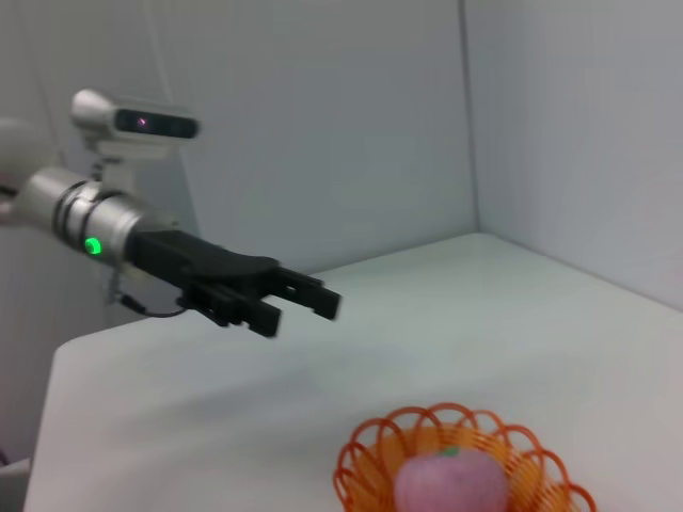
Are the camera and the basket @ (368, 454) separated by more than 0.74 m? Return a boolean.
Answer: false
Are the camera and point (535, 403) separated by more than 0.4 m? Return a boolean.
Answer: true
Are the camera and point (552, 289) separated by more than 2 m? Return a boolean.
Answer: false
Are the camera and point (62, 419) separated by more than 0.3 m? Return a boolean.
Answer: true
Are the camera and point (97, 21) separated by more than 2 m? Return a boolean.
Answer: false
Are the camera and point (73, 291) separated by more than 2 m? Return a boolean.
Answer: false
